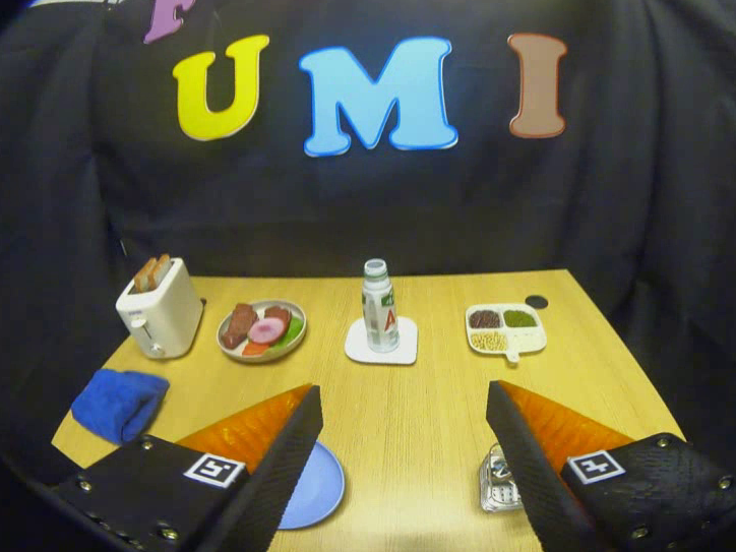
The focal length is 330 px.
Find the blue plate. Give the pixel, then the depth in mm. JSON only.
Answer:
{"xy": [319, 486], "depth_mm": 375}

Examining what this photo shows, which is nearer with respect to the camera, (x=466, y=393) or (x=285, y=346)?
(x=466, y=393)

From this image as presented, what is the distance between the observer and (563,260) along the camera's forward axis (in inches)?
30.50

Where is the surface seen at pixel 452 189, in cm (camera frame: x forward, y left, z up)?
(72.5, -19.3, 22.8)

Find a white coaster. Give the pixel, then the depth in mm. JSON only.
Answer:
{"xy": [382, 351], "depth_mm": 635}

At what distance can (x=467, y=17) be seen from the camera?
0.478 m

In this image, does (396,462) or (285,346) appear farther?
(285,346)

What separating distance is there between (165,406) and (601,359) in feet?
2.794

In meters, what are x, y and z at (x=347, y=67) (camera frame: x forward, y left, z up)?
(0.602, 0.063, 0.525)

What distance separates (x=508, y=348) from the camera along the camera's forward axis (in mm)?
576

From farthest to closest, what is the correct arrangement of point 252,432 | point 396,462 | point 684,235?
point 684,235 > point 396,462 > point 252,432

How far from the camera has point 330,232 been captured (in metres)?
0.850

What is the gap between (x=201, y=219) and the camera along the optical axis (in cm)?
90.6

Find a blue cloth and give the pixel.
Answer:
(119, 404)

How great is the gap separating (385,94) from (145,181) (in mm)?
815

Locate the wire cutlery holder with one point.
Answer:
[497, 481]

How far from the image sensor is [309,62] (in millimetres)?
607

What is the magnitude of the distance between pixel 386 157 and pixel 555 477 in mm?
747

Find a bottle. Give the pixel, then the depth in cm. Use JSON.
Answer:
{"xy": [379, 306], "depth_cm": 57.4}

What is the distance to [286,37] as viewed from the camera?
22.61 inches

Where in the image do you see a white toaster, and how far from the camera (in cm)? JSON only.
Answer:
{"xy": [160, 308], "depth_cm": 60.7}

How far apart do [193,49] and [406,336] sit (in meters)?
1.030

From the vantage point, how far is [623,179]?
577mm
